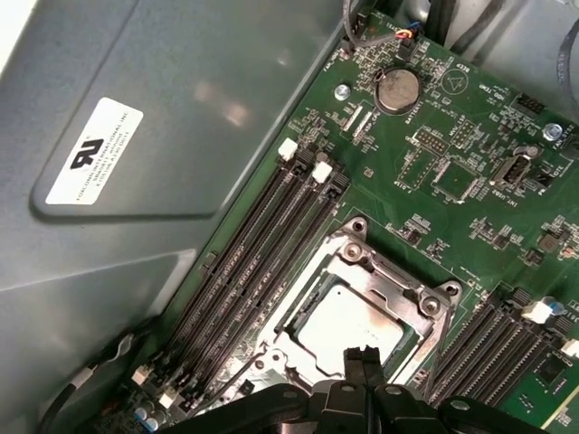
Question: Straight-line distance, the spot at pixel (18,163) to the spot at pixel (468,67), in inches? A rough figure will do.
Answer: 7 inches.

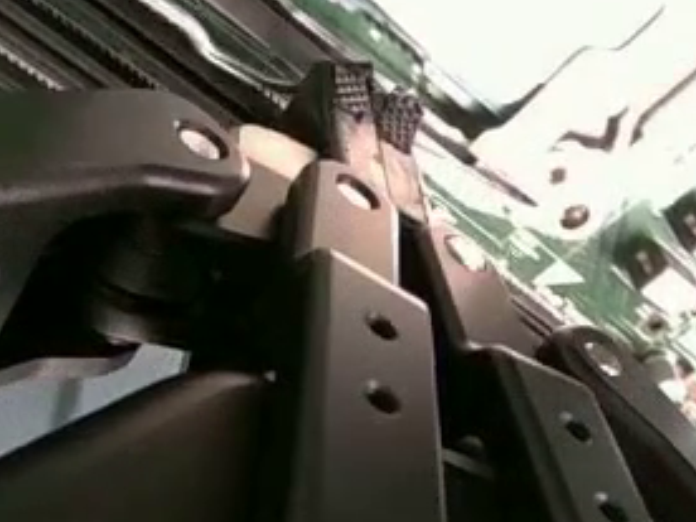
Question: Straight-line distance, the spot at pixel (99,316) to the spot at pixel (210,97), in inches? A rough figure will do.
Answer: 2 inches.

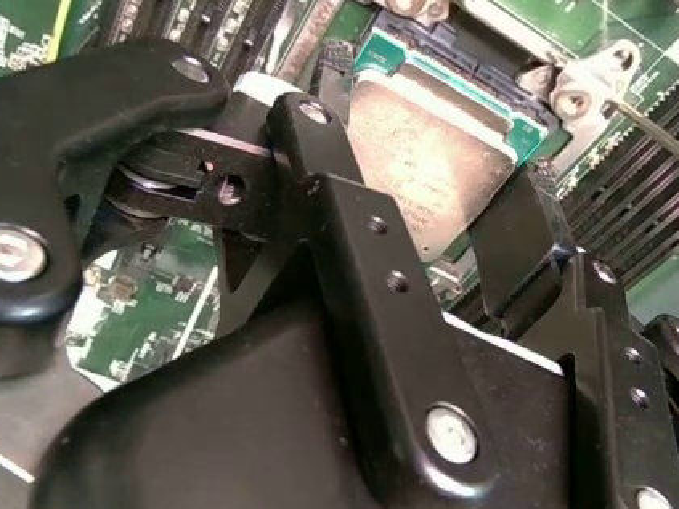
Question: Straight-line distance, the spot at pixel (195,442) to the spot at pixel (281,175), in inches? A rough figure will do.
Answer: 2 inches.

